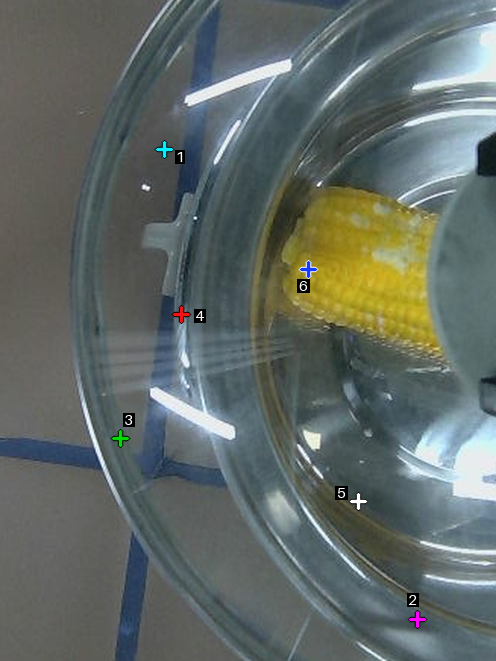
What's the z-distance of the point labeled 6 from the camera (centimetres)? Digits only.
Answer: 25.6
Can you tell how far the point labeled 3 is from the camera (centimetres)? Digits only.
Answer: 19.0
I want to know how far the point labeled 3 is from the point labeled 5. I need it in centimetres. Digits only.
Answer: 11.0
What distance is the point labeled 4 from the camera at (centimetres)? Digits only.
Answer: 22.3
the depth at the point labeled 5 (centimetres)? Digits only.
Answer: 26.2
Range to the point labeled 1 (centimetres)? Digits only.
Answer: 34.7
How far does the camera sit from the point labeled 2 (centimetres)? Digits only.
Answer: 20.3
